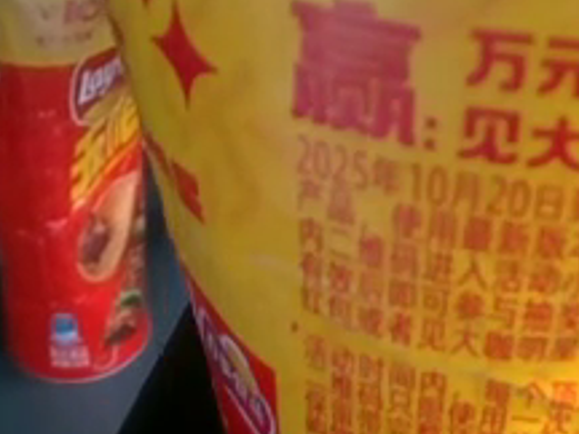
From the camera's point of view, is the surface at (113, 178) more than 50 centimeters away? Write 1 for yes and 0 for no.
0

From the camera's point of view, is the surface at (65, 389) more than 21 centimeters away? Write 1 for yes and 0 for no.
1

From the camera's point of view, is the surface at (119, 170) more than 22 centimeters away? Write 1 for yes and 0 for no.
1

From the camera's point of view, is the surface at (60, 14) more than 10 centimeters away? Write 1 for yes and 0 for no.
1

From the camera's point of view, is the surface at (103, 341) more than 20 centimeters away? Write 1 for yes and 0 for no.
1

From the camera's point of view, is the surface at (14, 427) more than 77 centimeters away? Write 1 for yes and 0 for no.
0

